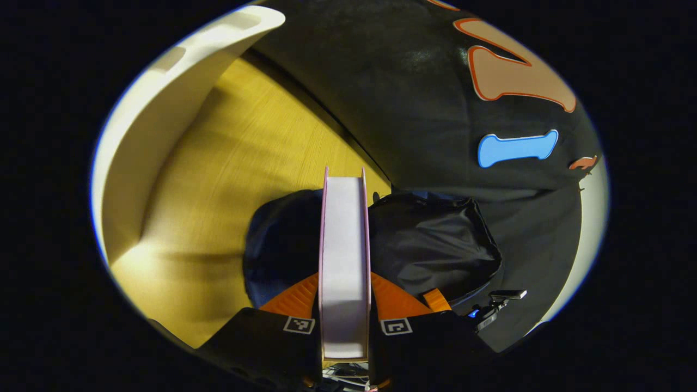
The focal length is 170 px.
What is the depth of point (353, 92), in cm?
25.8
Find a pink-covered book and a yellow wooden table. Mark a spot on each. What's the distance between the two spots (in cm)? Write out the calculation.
Pink-covered book: pixel (344, 256), depth: about 10.5 cm
Yellow wooden table: pixel (218, 179), depth: about 18.0 cm
Difference across the image: about 18.2 cm
Depth difference = 18.0 - 10.5 = 7.5 cm
Straight-line distance = sqrt(difference across the image^2 + depth difference^2) = sqrt(18.2^2 + 7.5^2) = 19.7 cm
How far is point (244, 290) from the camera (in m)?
0.176
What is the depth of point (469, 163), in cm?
39.7
